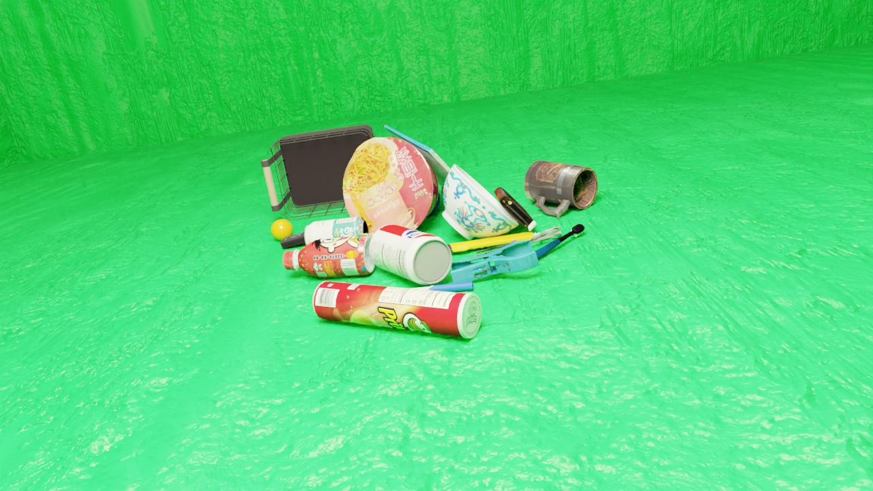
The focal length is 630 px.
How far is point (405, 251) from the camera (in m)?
0.864
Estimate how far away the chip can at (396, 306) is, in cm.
76.2
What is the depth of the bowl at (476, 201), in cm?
102.5
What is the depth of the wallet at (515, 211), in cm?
105.0
